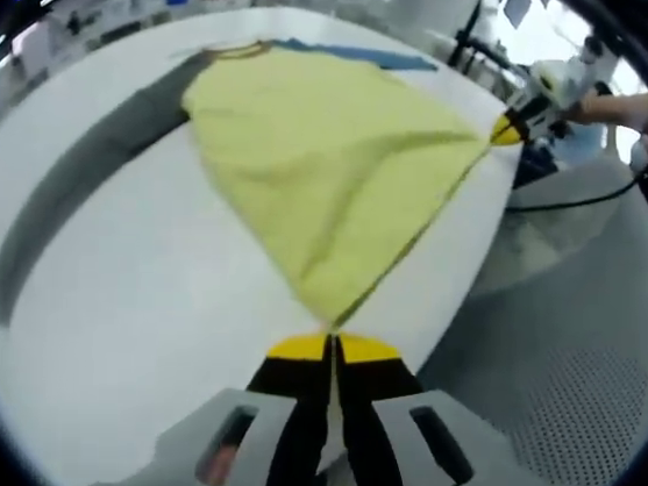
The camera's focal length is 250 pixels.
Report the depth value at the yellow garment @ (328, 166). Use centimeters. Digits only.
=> 19.1
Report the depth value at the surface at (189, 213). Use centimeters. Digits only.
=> 15.3
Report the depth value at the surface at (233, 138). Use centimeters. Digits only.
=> 18.9
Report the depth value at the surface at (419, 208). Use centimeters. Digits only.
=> 19.2
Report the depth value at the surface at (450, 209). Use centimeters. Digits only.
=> 20.3
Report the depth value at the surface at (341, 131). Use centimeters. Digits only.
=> 22.1
